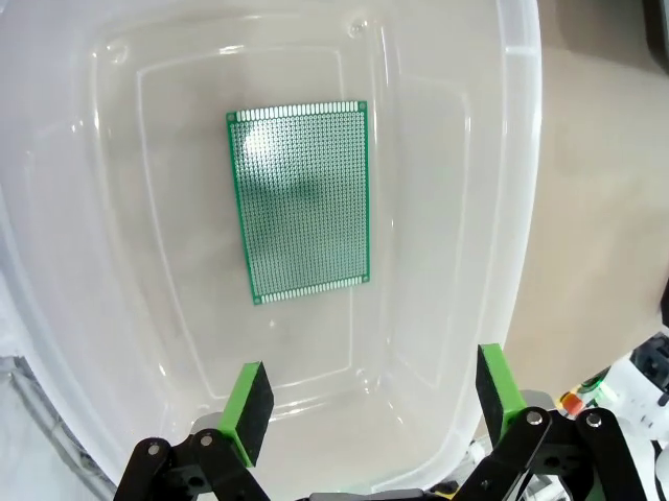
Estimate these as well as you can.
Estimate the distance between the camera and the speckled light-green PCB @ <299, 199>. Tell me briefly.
Maybe 0.226 metres.

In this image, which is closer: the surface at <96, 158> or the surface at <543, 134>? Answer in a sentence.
The surface at <96, 158> is closer to the camera.

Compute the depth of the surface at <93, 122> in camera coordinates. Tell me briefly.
Approximately 0.168 metres.

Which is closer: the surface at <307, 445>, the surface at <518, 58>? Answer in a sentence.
The surface at <518, 58> is in front.

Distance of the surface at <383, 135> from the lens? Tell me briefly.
About 0.225 metres.

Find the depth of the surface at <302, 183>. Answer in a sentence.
I'd estimate 0.223 metres.

